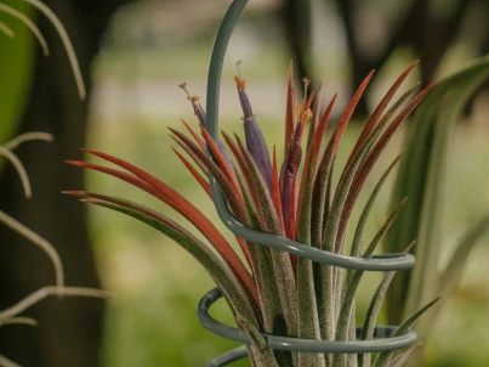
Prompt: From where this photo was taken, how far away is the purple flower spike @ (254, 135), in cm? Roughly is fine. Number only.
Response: 36

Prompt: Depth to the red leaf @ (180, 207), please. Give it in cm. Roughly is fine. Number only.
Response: 36

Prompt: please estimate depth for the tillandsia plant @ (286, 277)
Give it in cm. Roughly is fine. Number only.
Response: 37

